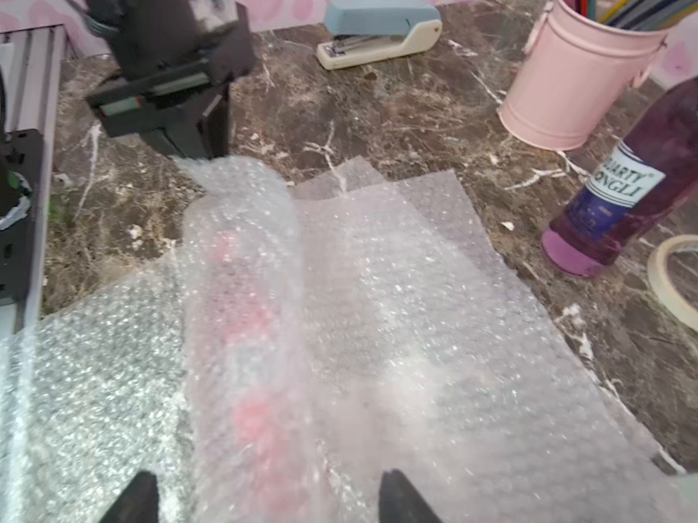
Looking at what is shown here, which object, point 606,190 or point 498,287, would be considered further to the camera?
point 498,287

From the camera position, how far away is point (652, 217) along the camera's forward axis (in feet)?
1.047

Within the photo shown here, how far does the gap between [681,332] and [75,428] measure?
0.459m

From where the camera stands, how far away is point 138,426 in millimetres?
244

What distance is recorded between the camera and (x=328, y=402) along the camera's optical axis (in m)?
0.281

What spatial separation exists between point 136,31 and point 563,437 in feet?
1.152

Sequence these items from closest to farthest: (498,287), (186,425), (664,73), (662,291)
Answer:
1. (186,425)
2. (498,287)
3. (662,291)
4. (664,73)

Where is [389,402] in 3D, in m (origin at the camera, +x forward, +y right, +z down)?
(0.291, 0.025, 0.094)

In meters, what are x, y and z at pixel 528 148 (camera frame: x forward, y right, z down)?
(0.465, 0.179, -0.110)

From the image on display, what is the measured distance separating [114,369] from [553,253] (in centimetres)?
36.7

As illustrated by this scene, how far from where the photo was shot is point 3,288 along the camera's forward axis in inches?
10.52

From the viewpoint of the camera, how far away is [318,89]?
47.5 centimetres

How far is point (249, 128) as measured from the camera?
42.3cm

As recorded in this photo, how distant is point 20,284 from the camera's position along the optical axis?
0.888 ft

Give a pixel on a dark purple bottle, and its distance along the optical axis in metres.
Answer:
(655, 159), 0.290 metres

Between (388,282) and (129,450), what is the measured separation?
9.03 inches

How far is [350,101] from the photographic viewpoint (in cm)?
47.1

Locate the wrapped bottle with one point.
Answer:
[248, 341]

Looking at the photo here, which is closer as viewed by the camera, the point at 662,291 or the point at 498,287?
the point at 498,287
